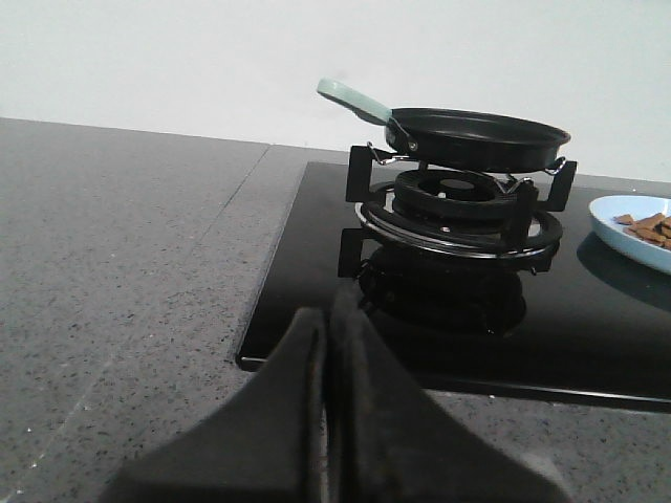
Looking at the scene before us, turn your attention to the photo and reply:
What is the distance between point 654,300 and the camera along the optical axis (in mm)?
365

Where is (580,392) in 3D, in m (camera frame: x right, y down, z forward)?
(0.121, 0.081, 0.257)

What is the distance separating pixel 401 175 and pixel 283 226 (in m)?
0.116

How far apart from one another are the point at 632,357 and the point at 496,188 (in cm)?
15.9

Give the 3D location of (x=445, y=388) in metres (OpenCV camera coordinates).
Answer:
(0.054, 0.080, 0.258)

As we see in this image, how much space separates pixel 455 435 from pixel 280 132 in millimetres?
687

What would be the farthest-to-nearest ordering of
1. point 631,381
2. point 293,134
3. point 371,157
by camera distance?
point 293,134
point 371,157
point 631,381

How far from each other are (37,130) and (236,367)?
0.581 m

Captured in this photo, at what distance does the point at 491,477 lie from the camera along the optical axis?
60mm

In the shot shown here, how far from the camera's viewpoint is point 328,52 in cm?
68.6

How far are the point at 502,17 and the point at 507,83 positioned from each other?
0.083 m

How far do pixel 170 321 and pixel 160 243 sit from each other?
0.111 metres

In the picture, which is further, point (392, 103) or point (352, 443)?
point (392, 103)

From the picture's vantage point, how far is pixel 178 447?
6.4cm

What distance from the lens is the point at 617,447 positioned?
0.229m

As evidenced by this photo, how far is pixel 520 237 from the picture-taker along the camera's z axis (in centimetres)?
39.2

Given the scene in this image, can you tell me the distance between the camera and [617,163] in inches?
28.78

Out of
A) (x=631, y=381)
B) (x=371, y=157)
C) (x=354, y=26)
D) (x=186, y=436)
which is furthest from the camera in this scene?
(x=354, y=26)

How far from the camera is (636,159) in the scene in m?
0.727

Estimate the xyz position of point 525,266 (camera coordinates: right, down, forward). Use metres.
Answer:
(0.145, 0.029, 0.395)

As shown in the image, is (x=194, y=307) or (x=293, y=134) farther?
(x=293, y=134)

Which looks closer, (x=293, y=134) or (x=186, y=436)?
(x=186, y=436)

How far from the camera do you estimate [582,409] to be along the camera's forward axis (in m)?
0.252
